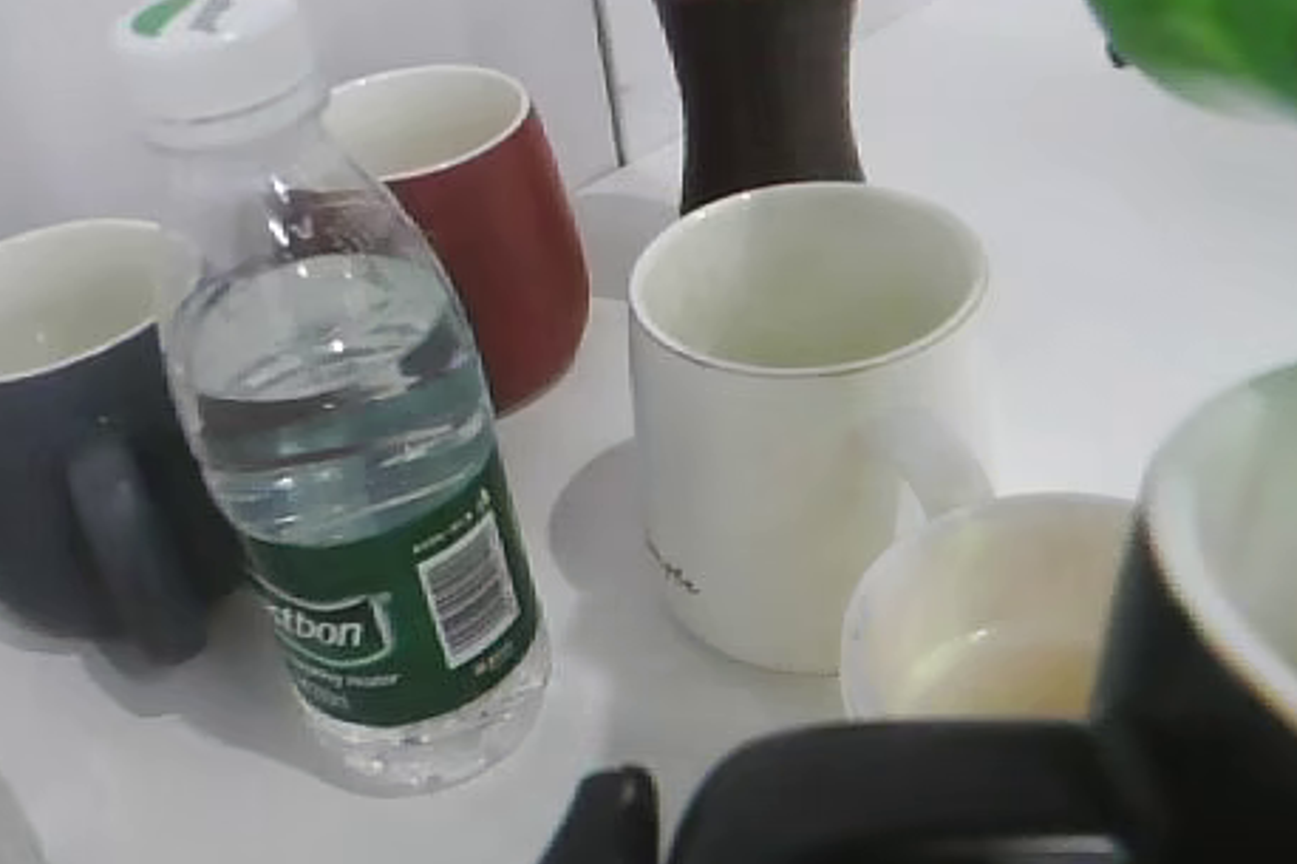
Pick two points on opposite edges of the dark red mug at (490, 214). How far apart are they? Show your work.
Real size ≈ 10.4 cm
Edges: (403, 68), (573, 352)
Size in pixels = sqrt((573 - 403)^2 + (352 - 68)^2) = 331 px
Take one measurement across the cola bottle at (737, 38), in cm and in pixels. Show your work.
Real size ≈ 5.3 cm
Edges: (667, 42), (851, 34)
Size in pixels = sqrt((851 - 667)^2 + (42 - 34)^2) = 184 px
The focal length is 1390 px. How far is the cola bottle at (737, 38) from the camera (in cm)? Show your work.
Depth = focal length * real size / size in pixels = 1390 * 5.3 / 184 = 40.0 cm
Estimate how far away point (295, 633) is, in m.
0.291
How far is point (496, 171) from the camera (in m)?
0.392
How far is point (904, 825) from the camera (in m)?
0.082
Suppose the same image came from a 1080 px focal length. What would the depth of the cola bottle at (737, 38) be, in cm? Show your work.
Depth = focal length * real size / size in pixels = 1080 * 5.3 / 184 = 31.1 cm
